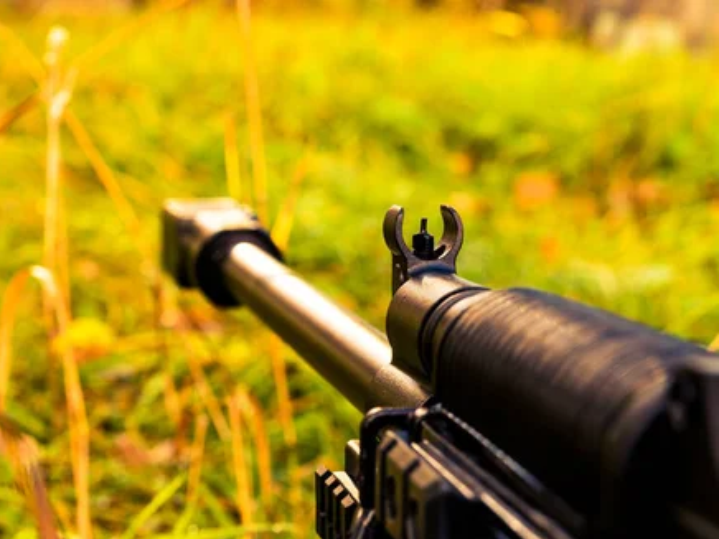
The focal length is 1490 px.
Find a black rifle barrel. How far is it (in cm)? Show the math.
Pixel: (320, 330)
Edges: (228, 254), (416, 406)
Span in the image = sqrt((416 - 228)^2 + (406 - 254)^2) = 242 px
Real span: about 7.5 cm
Distance from the camera = focal length * real span / span in the image = 1490 * 7.5 / 242 = 46.2 cm
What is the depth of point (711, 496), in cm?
30.2
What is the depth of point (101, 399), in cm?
68.7
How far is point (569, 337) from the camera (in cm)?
33.1
